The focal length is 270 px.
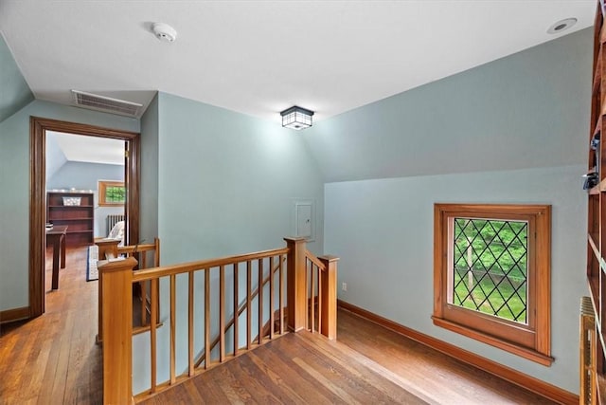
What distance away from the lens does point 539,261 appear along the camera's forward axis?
254 centimetres

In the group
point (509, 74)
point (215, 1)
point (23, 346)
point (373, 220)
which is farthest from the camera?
point (373, 220)

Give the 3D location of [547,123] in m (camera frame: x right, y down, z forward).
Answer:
(1.97, -0.63, 2.15)

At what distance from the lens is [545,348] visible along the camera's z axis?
2473mm

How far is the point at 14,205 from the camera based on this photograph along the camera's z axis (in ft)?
9.44

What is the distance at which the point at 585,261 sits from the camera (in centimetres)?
227

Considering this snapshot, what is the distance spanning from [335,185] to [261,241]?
1631 mm

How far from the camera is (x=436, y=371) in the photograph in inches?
111

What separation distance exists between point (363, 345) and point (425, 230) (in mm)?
1627

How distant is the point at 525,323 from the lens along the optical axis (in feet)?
8.72

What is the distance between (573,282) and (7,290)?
5552 millimetres

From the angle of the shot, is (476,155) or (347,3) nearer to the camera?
(347,3)

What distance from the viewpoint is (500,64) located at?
2014mm

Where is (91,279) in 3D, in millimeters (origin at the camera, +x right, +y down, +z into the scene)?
(-3474, 1259, 4383)

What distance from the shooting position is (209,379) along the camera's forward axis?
6.07 ft

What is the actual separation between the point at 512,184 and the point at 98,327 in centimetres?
441

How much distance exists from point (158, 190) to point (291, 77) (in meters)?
1.69

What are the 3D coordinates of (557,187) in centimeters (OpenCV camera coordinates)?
(230, -14, 241)

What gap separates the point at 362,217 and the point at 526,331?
2224 mm

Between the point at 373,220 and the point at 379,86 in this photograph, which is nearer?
the point at 379,86

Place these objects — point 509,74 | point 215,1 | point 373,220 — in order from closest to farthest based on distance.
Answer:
1. point 215,1
2. point 509,74
3. point 373,220

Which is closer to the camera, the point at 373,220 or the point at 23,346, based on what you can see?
the point at 23,346

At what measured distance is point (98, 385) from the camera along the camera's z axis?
1960 millimetres
